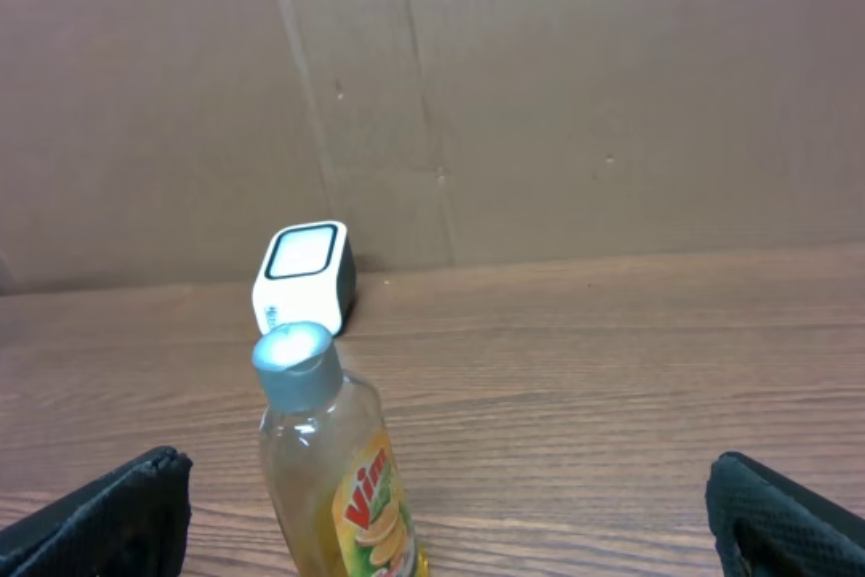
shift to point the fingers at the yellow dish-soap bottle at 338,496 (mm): left 51, down 97
